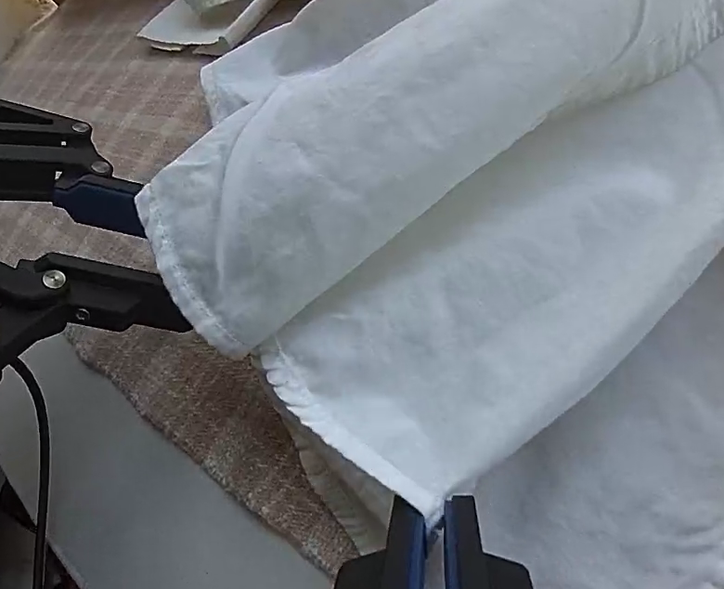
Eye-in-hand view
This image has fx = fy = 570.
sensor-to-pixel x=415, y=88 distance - 14.5 cm
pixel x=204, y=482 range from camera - 18.2 cm
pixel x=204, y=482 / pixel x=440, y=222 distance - 11.5 cm
